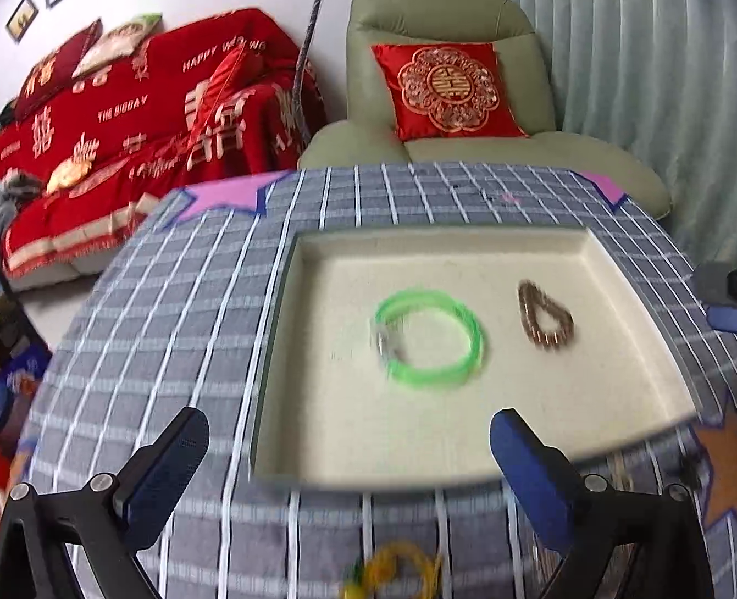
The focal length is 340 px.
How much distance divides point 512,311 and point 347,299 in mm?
132

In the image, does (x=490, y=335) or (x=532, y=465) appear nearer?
(x=532, y=465)

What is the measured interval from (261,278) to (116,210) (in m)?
0.91

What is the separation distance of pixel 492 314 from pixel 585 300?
99mm

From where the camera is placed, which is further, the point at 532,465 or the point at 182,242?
the point at 182,242

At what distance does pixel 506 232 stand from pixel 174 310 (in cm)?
31.1

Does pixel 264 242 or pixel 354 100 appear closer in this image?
pixel 264 242

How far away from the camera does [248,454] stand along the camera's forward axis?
0.590ft

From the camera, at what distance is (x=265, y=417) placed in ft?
0.56

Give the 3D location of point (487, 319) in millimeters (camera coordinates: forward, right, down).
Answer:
(247, 91, 14)

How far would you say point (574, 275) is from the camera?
28.3 centimetres

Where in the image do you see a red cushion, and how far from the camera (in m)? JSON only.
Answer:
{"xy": [447, 89], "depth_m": 0.853}

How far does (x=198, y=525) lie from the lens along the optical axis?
0.473 ft

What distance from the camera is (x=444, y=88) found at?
0.85 metres

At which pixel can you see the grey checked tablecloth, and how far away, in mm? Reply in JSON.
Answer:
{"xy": [170, 333], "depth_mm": 252}

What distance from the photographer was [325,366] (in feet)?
0.73

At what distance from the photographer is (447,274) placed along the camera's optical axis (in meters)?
0.29

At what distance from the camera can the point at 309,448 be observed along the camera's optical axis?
7.13 inches

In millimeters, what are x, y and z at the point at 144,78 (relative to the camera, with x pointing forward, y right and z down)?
(1039, -984, -1018)
